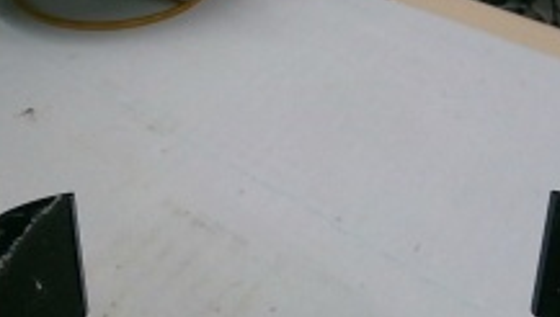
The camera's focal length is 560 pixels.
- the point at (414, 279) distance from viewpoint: 0.242 meters
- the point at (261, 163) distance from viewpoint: 0.291 meters
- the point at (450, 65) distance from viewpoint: 0.359 meters
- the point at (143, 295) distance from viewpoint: 0.231 meters
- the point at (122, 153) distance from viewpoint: 0.294 meters
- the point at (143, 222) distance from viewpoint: 0.260 meters
